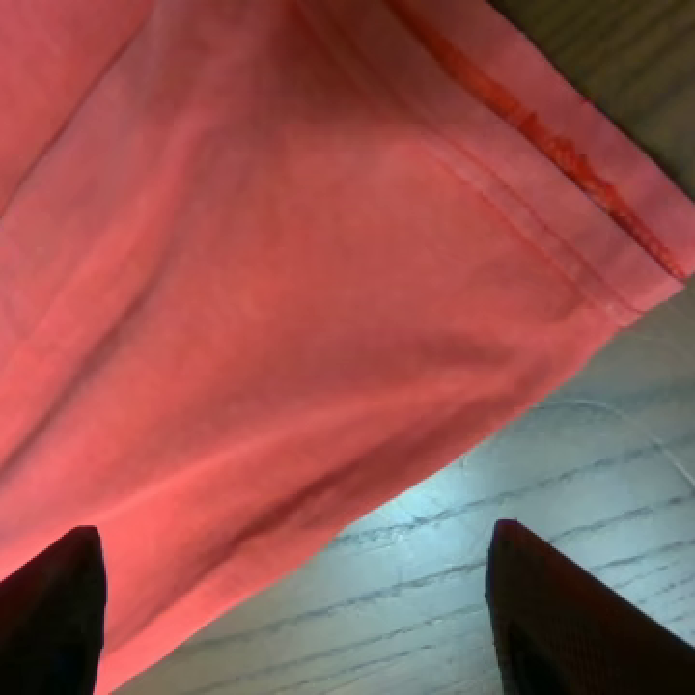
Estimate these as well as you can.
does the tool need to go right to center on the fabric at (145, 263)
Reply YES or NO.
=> NO
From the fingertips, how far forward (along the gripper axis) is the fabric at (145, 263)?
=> 13.2 cm
